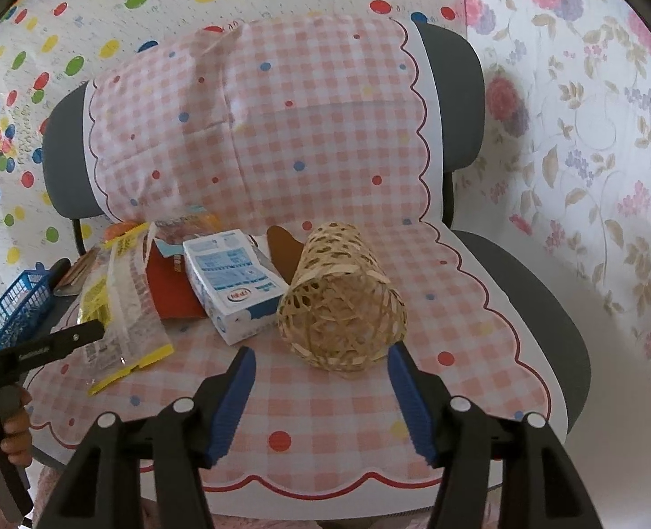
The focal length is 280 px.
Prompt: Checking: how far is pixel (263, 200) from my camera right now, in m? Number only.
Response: 0.409

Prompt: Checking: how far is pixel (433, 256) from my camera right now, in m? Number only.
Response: 0.337

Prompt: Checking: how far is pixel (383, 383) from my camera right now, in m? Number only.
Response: 0.195

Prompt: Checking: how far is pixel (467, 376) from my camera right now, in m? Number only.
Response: 0.191

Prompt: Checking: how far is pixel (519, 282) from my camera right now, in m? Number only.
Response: 0.276

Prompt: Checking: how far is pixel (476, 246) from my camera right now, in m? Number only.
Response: 0.351

